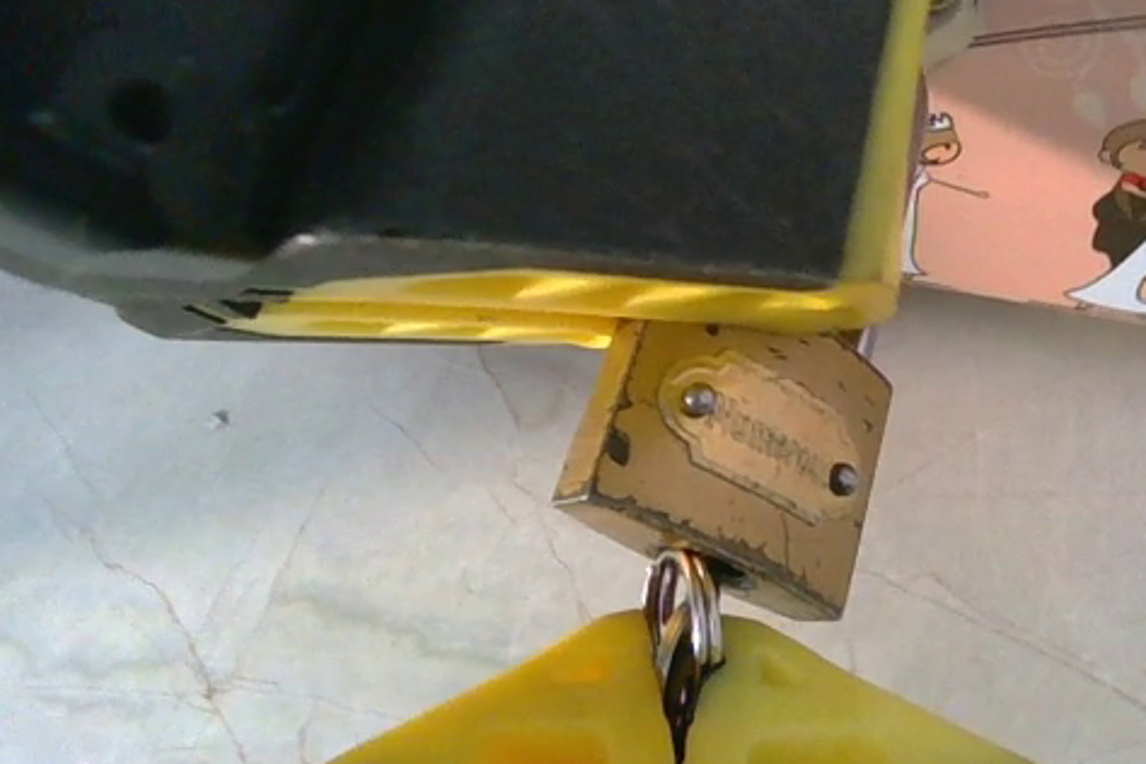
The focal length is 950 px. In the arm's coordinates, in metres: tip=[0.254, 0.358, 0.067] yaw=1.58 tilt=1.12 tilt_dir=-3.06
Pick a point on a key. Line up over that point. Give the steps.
Key: at (675, 608)
Going straight down, the gripper lands at: (678, 678)
Gap right in the picture ≈ 0.001 m
Gap up in the picture ≈ 0.004 m
Picture right, in the arm's axes = (cos(yaw), sin(yaw)) = (cos(1.58), sin(1.58)) = (-0.009, 1.000)
Picture up, in the arm's axes = (-sin(yaw), cos(yaw)) = (-1.000, -0.009)
Move = gap right × picture right + gap up × picture up = 0.001 × (-0.009, 1.000) + 0.004 × (-1.000, -0.009) = (-0.004, 0.001) m
Target = tip + move = (0.254, 0.358) + (-0.004, 0.001) = (0.250, 0.359) m
Distance to move = √((-0.004)² + 0.001²) = 0.004 m
Already lined up (within 0.02 m)? 0.004 < 0.02, so yes
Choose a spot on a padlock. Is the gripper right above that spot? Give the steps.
Padlock: at (736, 462)
Going straight down, the gripper lands at: (678, 678)
Gap right in the picture ≈ 0.008 m
Gap up in the picture ≈ 0.014 m
Picture right, in the arm's axes = (cos(yaw), sin(yaw)) = (cos(1.58), sin(1.58)) = (-0.009, 1.000)
Picture up, in the arm's axes = (-sin(yaw), cos(yaw)) = (-1.000, -0.009)
Move = gap right × picture right + gap up × picture up = 0.008 × (-0.009, 1.000) + 0.014 × (-1.000, -0.009) = (-0.014, 0.008) m
Target = tip + move = (0.254, 0.358) + (-0.014, 0.008) = (0.240, 0.366) m
Distance to move = √((-0.014)² + 0.008²) = 0.016 m
Lined up (within 0.02 m)? 0.016 < 0.02, so yes
